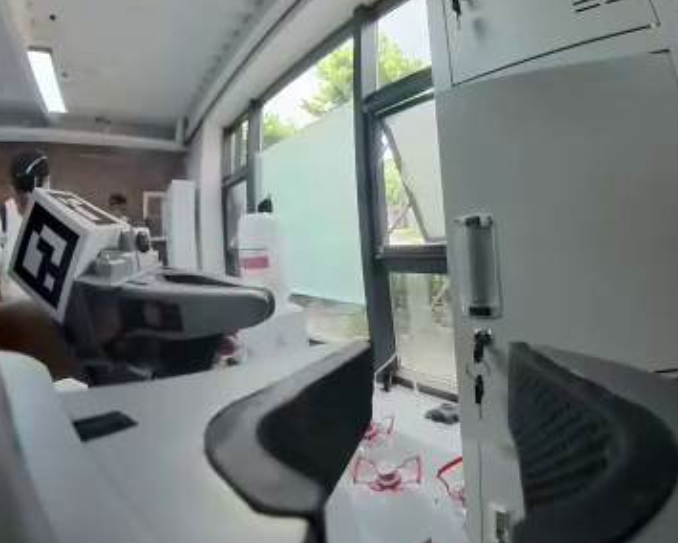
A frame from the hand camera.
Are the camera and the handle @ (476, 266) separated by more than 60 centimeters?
No

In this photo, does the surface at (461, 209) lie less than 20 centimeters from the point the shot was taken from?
No

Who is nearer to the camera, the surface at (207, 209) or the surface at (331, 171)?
The surface at (331, 171)

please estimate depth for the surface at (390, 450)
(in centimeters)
105.9 centimeters

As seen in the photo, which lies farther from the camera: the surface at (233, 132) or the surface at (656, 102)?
The surface at (233, 132)

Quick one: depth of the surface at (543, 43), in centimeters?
19.8 centimeters

